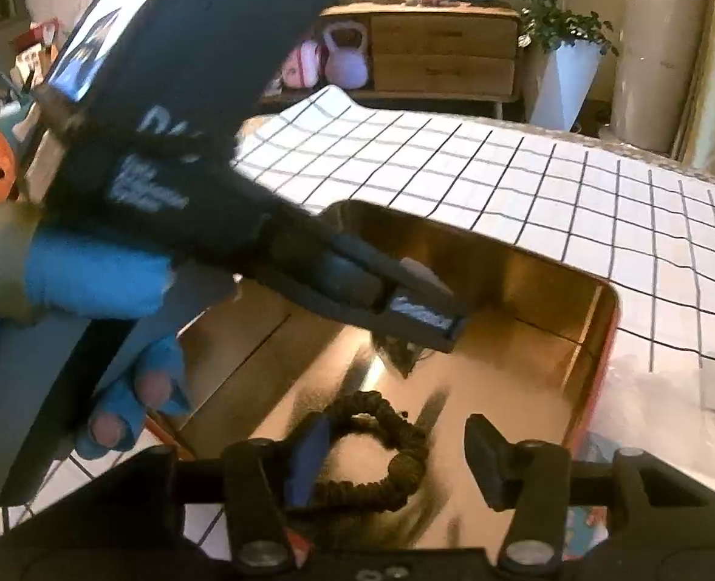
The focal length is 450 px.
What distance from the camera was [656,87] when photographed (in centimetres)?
111.2

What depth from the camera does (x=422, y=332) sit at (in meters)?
0.141

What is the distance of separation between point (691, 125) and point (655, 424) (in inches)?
53.17

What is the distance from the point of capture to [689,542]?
0.045m

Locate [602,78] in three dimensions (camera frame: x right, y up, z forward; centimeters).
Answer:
(86.0, 79.0, 133.8)

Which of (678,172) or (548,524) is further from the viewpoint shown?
(678,172)

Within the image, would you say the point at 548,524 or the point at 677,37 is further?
the point at 677,37

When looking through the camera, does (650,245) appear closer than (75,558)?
No

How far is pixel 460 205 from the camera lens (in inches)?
15.24

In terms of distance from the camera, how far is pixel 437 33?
4.200ft

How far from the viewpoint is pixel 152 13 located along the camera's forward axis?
0.241 feet

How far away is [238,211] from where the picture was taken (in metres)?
0.109

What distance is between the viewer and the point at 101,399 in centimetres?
12.3

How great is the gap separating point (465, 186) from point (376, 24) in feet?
3.919

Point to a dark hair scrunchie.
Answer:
(390, 453)

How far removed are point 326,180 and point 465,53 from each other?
3.772 ft

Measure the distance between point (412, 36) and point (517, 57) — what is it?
1.131ft

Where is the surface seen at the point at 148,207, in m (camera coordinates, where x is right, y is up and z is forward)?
(-0.048, 0.019, 0.094)
